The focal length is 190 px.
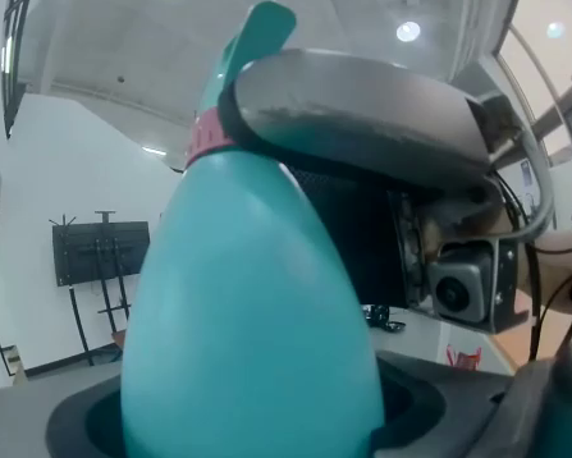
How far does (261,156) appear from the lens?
0.222ft

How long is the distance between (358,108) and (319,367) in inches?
2.64

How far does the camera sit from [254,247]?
0.051 meters

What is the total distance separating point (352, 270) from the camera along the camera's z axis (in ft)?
0.311

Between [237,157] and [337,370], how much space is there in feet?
0.237

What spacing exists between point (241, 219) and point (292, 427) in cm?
5.6

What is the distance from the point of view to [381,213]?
91mm

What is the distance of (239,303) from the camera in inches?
1.74

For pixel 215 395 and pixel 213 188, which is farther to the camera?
pixel 213 188

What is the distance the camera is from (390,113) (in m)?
0.049

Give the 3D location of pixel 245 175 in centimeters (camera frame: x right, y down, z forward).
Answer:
(-1.3, -1.8, 6.3)

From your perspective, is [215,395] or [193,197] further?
[193,197]

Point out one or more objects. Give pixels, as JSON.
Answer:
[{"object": "spray bottle", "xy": [255, 357]}]

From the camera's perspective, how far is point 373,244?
0.093 m

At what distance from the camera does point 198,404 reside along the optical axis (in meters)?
0.032

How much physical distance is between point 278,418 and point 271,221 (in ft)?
0.170

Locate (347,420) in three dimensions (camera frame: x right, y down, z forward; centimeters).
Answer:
(1.9, 4.9, 3.6)
